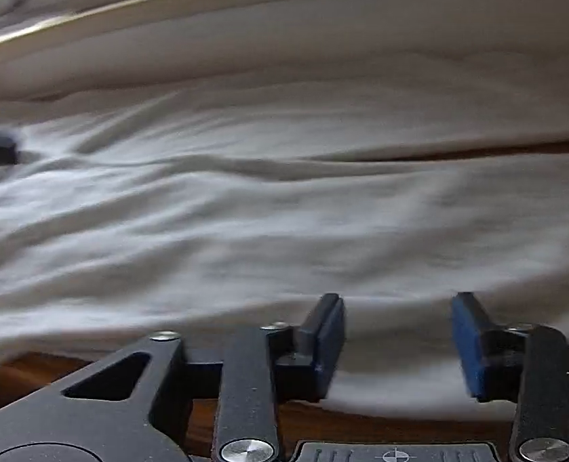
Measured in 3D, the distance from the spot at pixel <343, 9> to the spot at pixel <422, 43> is 8.8 cm.
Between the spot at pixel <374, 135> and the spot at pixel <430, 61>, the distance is 14.4 cm.
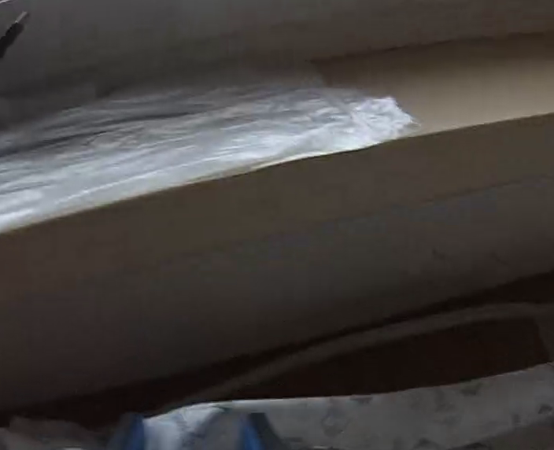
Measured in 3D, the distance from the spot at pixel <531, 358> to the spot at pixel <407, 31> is 19.0 cm.
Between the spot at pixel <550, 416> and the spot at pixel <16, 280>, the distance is 20.1 cm.
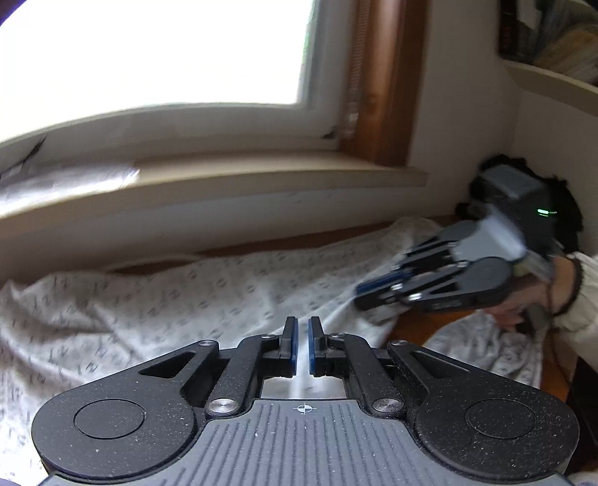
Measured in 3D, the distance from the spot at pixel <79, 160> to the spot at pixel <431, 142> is 60.3 cm.
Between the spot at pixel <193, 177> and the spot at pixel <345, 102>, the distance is 31.3 cm.
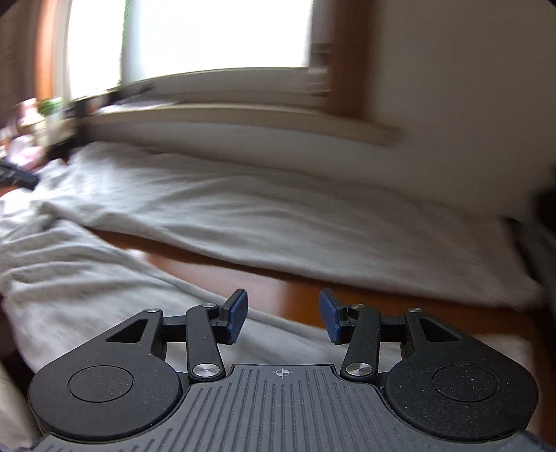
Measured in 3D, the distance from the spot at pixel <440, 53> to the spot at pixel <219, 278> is 39.0 cm.
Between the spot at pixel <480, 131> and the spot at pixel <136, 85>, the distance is 81.2 cm.
